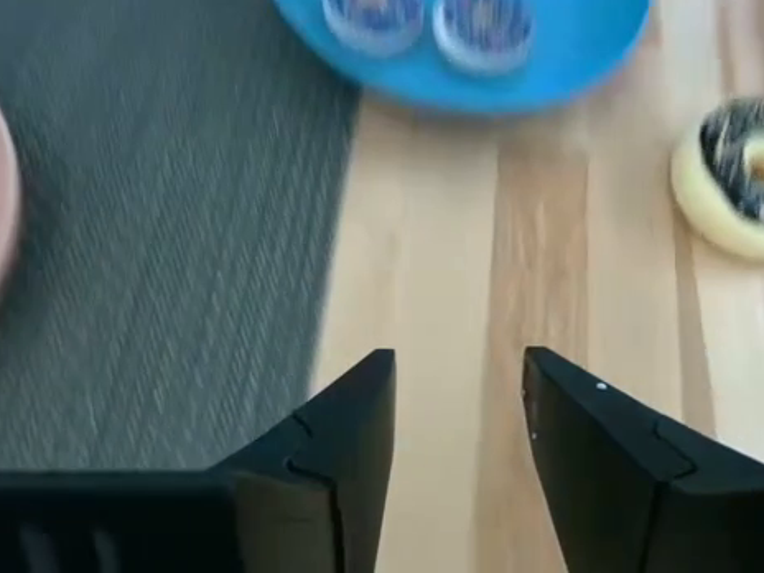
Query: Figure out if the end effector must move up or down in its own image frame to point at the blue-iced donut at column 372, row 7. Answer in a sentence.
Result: The gripper, to aim squarely at the blue-iced donut at column 372, row 7, must move in the image up.
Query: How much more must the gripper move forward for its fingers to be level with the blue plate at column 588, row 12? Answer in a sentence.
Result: In the pointing direction, the distance still to close between the jaws and the blue plate is 20.5 cm.
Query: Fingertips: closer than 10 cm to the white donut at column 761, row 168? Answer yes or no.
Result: No.
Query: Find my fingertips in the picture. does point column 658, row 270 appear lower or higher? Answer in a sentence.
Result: In the picture, point column 658, row 270 appears higher than the fingertips.
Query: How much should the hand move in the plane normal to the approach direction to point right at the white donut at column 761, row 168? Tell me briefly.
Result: Move 14.4 cm right and 2.2 cm up.
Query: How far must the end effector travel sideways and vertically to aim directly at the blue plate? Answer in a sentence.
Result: The gripper is lined up with the blue plate once it moves 7.7 cm right and 9.2 cm up.
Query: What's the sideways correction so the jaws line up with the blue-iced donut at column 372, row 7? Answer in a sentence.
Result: Taken left-right from the claw, the blue-iced donut at column 372, row 7 is located 3.0 cm left.
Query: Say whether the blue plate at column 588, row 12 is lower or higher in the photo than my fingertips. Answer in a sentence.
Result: The blue plate at column 588, row 12 is higher in the photo.
